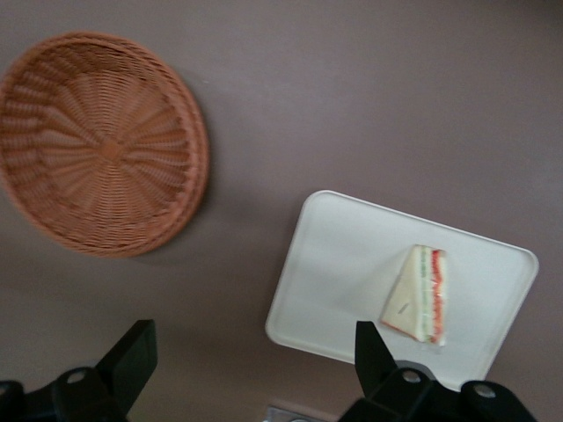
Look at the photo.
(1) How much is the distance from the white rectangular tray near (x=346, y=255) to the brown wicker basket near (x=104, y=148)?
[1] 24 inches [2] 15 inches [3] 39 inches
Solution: 2
